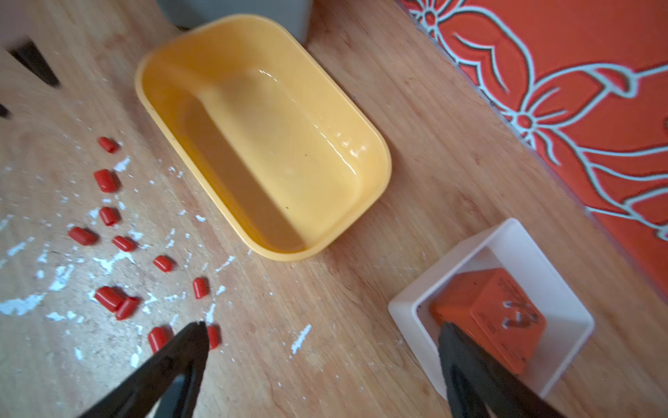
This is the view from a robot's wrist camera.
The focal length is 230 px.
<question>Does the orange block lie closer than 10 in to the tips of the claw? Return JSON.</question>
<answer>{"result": true}</answer>
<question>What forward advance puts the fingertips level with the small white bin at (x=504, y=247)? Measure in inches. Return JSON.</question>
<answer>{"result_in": 5.7}</answer>
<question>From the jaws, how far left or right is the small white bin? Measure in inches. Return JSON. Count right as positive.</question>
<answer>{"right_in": 7.4}</answer>
